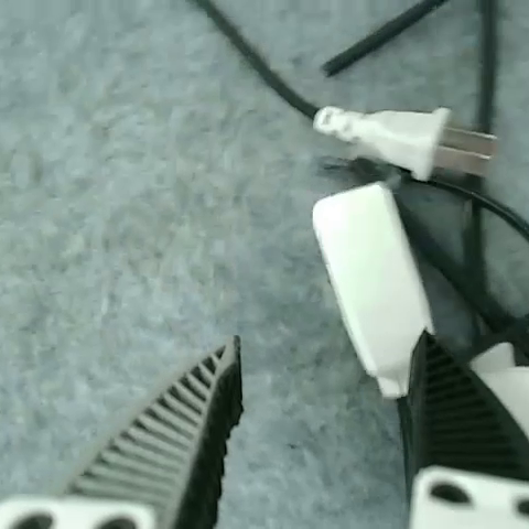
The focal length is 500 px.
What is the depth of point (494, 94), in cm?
15.7
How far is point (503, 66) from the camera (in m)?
0.159
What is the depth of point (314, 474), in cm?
14.7
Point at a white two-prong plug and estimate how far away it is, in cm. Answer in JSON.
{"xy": [399, 133], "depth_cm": 14.2}
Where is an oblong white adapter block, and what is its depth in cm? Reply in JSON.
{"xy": [371, 281], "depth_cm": 12.5}
